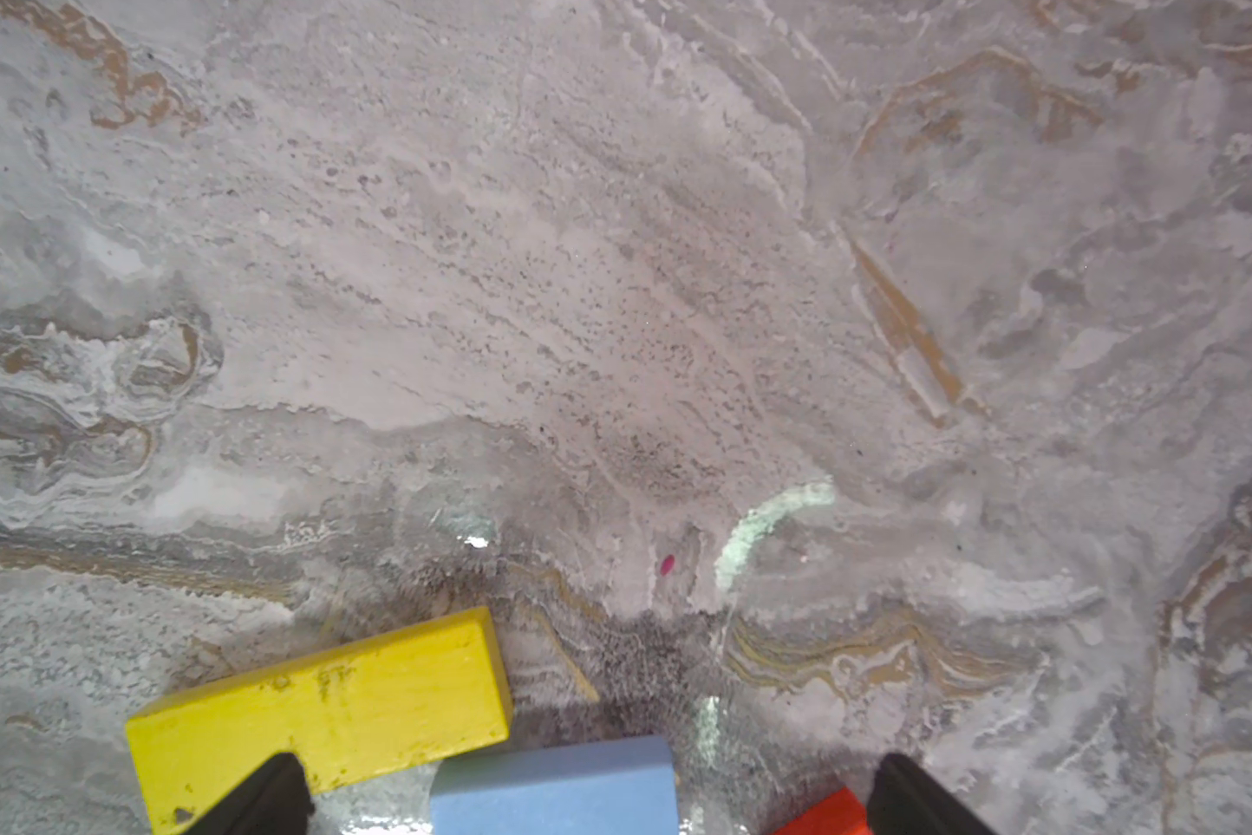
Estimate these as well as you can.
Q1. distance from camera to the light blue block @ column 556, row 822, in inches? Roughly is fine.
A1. 6

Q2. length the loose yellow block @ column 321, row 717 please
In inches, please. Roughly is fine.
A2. 4

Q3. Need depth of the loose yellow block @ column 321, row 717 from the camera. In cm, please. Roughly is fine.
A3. 14

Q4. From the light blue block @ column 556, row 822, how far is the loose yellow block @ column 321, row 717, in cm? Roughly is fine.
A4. 6

